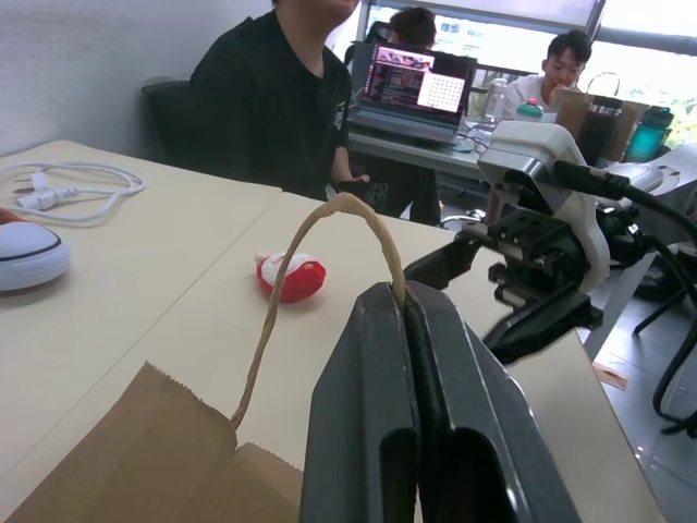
- Which object, pixel (558, 235) or pixel (139, 116), has more distance to the camera?
A: pixel (139, 116)
B: pixel (558, 235)
- A: pixel (139, 116)
- Which object, pixel (291, 38) or pixel (527, 106), has more distance to the camera?
A: pixel (527, 106)
B: pixel (291, 38)
- A: pixel (527, 106)
- Which object, pixel (48, 268) or pixel (292, 117), has more distance to the camera?
A: pixel (292, 117)
B: pixel (48, 268)
- A: pixel (292, 117)
- Taking depth into account, what's the distance between pixel (327, 402) and pixel (292, 117)?
A: 92.2 centimeters
B: 58.9 centimeters
- A: 92.2 centimeters
- I need the actual distance from pixel (527, 106) to pixel (139, 116), not the on-screen one.
A: 169.7 centimeters
B: 103.8 centimeters
- B: 103.8 centimeters
